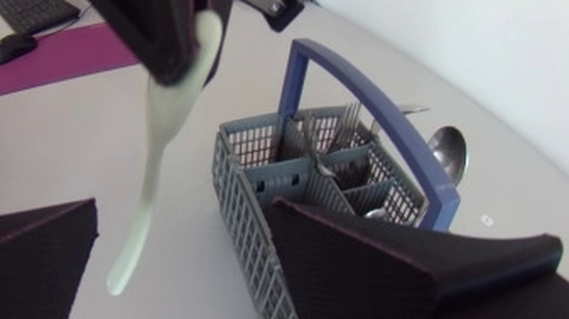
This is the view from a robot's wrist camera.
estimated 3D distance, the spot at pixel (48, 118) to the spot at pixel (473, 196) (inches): 25.9
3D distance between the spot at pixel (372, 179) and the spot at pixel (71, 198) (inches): 13.6
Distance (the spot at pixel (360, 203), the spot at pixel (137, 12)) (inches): 11.5
